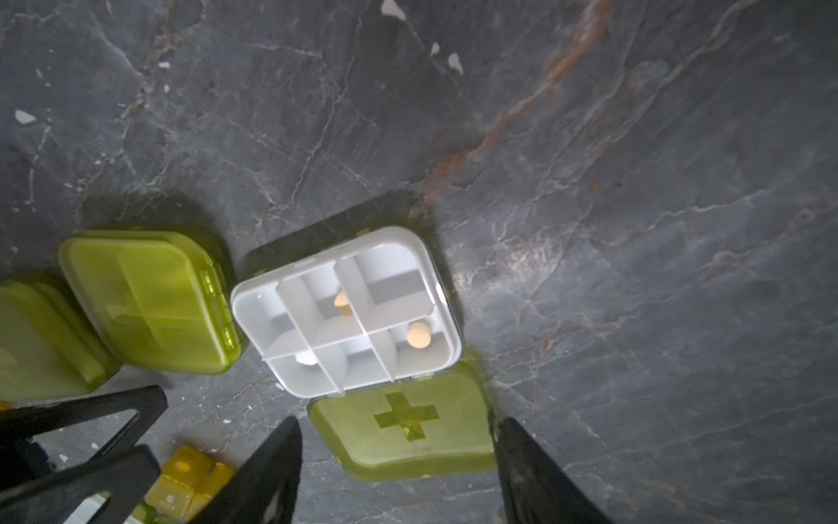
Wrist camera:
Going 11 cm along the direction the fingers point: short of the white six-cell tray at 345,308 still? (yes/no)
no
